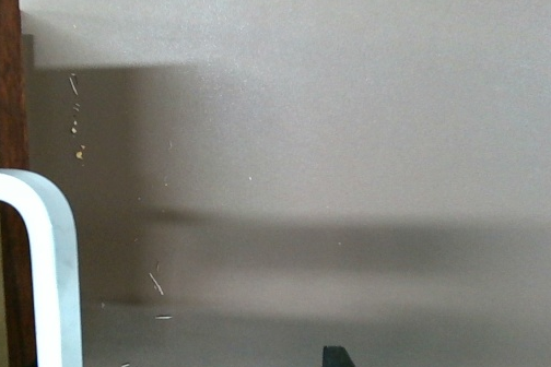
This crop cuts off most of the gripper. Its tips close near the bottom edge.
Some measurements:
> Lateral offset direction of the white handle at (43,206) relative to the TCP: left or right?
Left.
